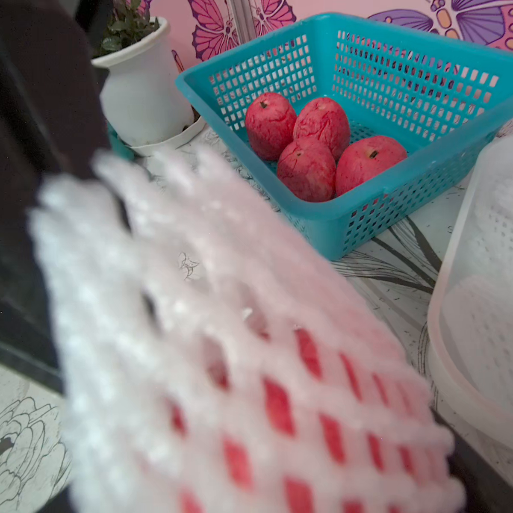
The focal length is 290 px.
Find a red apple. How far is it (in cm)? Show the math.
Pixel: (378, 152)
Edge pixels: (336, 175), (396, 142)
Size in the image = √((396 − 336)² + (175 − 142)²) = 68 px
Actual size ≈ 6.1 cm
Distance = focal length × actual size ÷ size in the image = 290 × 6.1 ÷ 68 = 26.0 cm
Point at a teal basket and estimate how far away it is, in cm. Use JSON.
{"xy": [426, 89], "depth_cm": 33.7}
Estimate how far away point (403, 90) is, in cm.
36.2
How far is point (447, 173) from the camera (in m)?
0.276
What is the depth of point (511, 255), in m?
0.197
